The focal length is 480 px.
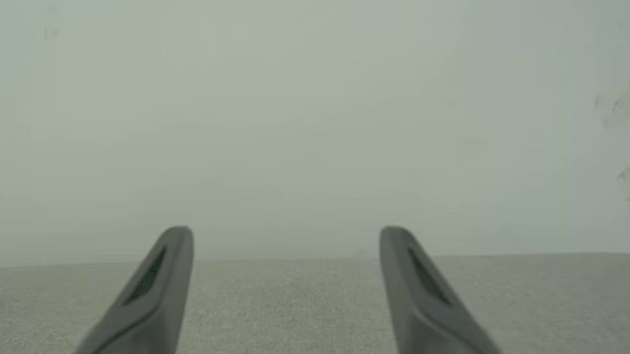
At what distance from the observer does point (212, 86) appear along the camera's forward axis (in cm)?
61.9

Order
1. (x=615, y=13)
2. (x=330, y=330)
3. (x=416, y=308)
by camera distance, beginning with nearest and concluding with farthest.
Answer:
1. (x=416, y=308)
2. (x=330, y=330)
3. (x=615, y=13)

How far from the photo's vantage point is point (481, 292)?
0.403 meters

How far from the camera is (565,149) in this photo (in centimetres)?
61.7

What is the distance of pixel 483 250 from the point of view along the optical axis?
66.6 cm

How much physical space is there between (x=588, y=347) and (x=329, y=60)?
41.6 centimetres

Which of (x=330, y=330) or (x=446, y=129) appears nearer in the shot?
(x=330, y=330)

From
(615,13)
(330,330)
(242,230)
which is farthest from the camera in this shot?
(242,230)

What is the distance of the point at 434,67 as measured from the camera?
1.958ft

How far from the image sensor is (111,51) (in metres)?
0.612

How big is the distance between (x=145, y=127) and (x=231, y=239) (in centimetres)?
20.0

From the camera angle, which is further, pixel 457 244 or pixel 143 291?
pixel 457 244

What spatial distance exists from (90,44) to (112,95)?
7.0 cm

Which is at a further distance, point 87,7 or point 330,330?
point 87,7

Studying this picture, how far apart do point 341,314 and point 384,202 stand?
299 mm

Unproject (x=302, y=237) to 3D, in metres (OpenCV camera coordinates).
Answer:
(-0.018, 0.088, 0.677)

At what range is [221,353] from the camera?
1.077ft

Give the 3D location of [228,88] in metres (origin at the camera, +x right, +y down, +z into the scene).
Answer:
(-0.113, -0.115, 0.619)

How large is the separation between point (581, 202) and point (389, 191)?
0.815ft

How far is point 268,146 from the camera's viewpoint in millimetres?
639

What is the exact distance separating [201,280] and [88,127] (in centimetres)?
33.6

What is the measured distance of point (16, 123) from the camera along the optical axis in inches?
25.61

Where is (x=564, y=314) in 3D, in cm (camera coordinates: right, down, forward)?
(19.3, 10.7, 36.7)
